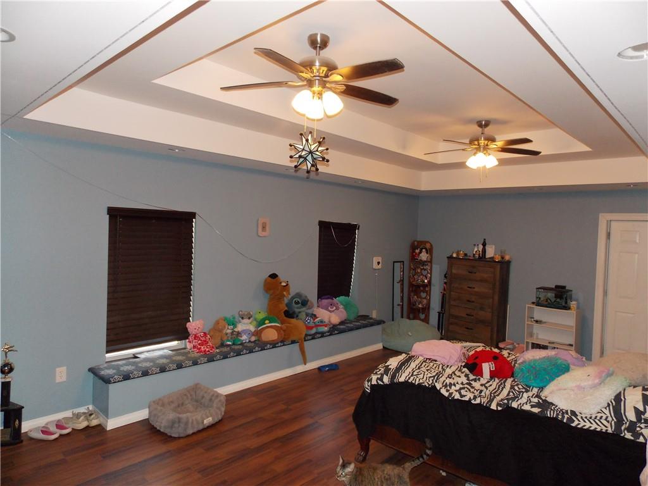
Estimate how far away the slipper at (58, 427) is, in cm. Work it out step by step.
Opposite edges: (45, 424), (71, 430)
Physical size across the line of sight ≈ 22.7 cm
Size in pixels = sqrt((71 - 45)^2 + (430 - 424)^2) = 27 px
Focal length ≈ 430 px
Depth = focal length * physical size / size in pixels = 430 * 22.7 / 27 = 361.5 cm
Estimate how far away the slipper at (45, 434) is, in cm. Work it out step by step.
Opposite edges: (27, 431), (59, 434)
Physical size across the line of sight ≈ 26.1 cm
Size in pixels = sqrt((59 - 27)^2 + (434 - 431)^2) = 32 px
Depth = focal length * physical size / size in pixels = 430 * 26.1 / 32 = 350.7 cm
